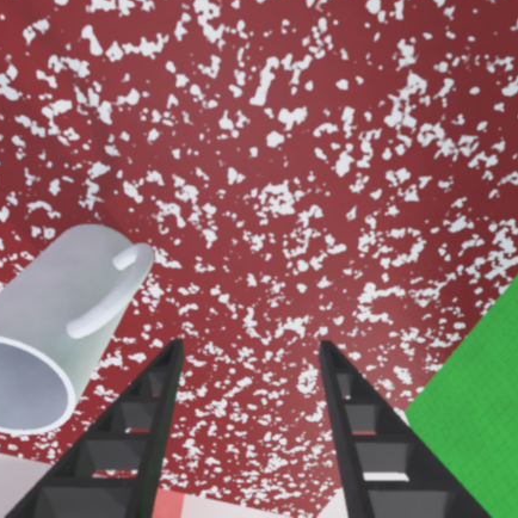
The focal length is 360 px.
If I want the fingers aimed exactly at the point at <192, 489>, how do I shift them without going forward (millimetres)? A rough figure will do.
Correction is 67 millimetres to the left and 349 millimetres down.
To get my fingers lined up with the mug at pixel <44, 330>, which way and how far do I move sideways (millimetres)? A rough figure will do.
About 97 millimetres to the left, I think.
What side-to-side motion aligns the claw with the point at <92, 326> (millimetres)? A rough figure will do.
Something like 77 millimetres to the left.
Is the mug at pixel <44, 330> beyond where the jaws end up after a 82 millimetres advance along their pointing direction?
No.
